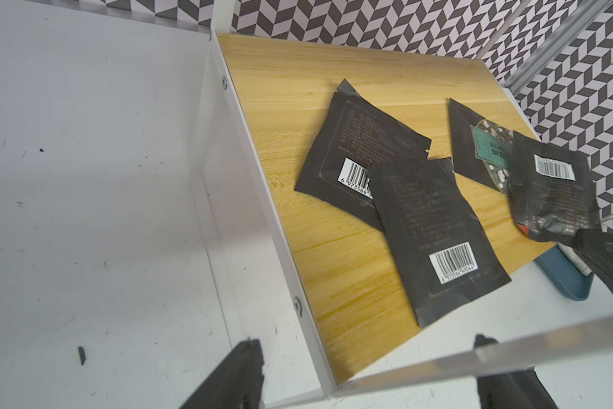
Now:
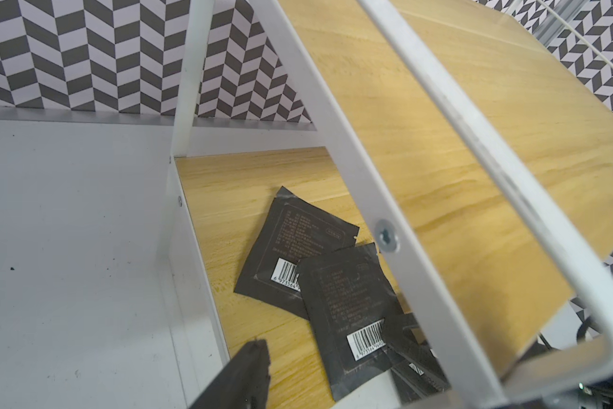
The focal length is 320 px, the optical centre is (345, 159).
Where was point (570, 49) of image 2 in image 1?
out of view
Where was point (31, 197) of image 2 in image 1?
[64, 85]
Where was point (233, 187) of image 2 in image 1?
[284, 69]
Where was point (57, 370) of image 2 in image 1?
[88, 259]
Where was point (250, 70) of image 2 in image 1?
out of view
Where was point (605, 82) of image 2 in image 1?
out of view
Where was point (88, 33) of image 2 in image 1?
out of view
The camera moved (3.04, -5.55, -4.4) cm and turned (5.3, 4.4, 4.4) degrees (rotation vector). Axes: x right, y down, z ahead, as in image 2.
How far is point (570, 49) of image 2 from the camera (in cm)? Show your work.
Same point in image 1: out of view, so can't triangulate
Estimated depth ≈ 72.4 cm
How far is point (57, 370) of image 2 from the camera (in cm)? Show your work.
Same point in image 1: (88, 259)
Lens distortion: small, but non-square pixels can throw off triangulation
Estimated depth ≈ 27.8 cm
